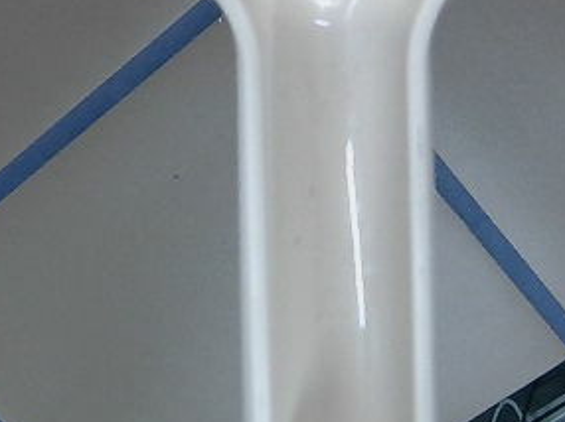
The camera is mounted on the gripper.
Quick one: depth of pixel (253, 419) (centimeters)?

13.5 centimeters

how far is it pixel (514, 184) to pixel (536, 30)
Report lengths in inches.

2.6 inches

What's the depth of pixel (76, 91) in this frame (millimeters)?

381 millimeters

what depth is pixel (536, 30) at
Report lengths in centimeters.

37.3 centimeters

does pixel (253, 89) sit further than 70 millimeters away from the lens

yes

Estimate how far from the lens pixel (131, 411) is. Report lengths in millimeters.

442 millimeters

